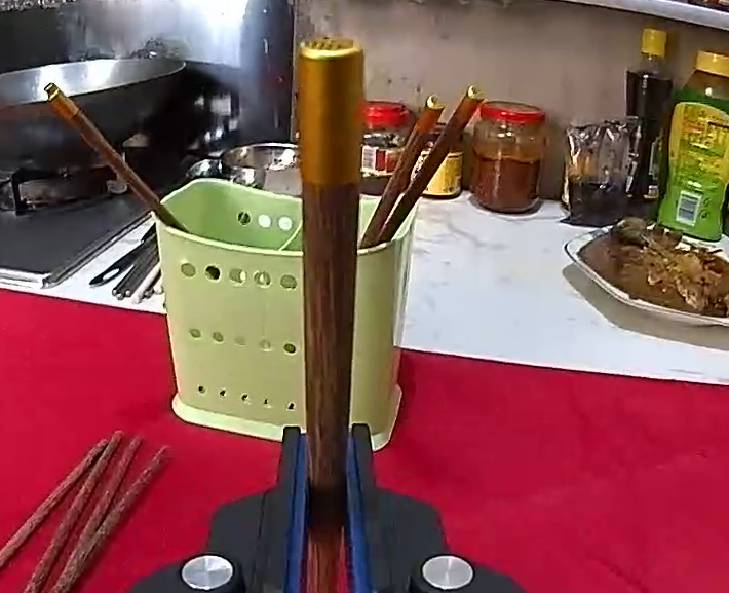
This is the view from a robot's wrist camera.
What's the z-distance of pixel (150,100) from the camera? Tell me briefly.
Roughly 66.1 cm.
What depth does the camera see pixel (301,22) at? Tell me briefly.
Pixel (301,22) sits about 79.9 cm away.
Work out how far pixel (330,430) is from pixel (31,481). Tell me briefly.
About 30.6 cm apart.
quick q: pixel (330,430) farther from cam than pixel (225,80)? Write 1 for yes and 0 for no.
0
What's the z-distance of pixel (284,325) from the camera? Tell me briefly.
Somewhere near 34.1 cm.
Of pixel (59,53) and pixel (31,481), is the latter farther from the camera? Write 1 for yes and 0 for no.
0
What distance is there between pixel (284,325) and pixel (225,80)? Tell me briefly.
It's about 61.8 cm.
